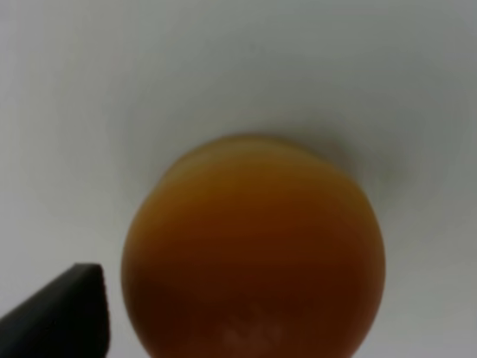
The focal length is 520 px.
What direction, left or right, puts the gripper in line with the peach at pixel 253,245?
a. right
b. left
b
